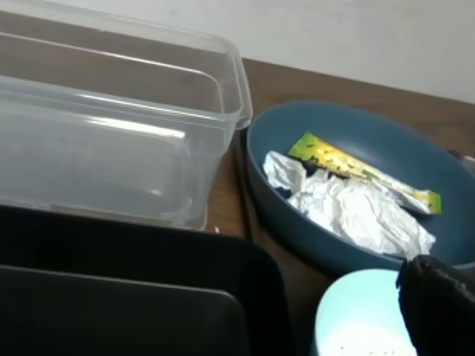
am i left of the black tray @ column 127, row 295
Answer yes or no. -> no
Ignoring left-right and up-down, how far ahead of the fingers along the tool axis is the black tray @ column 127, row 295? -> 12.7 cm
